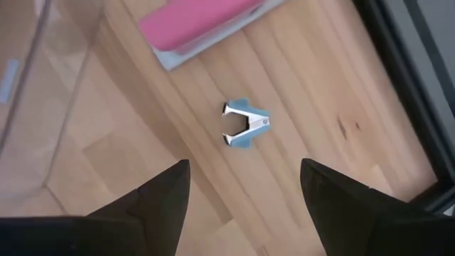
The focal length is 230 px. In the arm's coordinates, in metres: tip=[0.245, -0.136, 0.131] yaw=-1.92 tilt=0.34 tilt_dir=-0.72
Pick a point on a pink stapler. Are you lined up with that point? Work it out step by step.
Pink stapler: at (190, 24)
Where the gripper would land: (218, 140)
Offset right in the picture ≈ -0.027 m
Offset up in the picture ≈ 0.092 m
Picture right, in the arm's axes = (cos(yaw), sin(yaw)) = (cos(-1.92), sin(-1.92)) = (-0.342, -0.940)
Picture up, in the arm's axes = (-sin(yaw), cos(yaw)) = (0.940, -0.342)
Move = offset right × picture right + offset up × picture up = -0.027 × (-0.342, -0.940) + 0.092 × (0.940, -0.342) = (0.096, -0.006) m
New position = tip + move = (0.245, -0.136) + (0.096, -0.006) = (0.341, -0.142) m
Distance to move = √(0.096² + (-0.006)²) = 0.096 m
Lined up (within 0.02 m)? 0.096 ≥ 0.02, so no
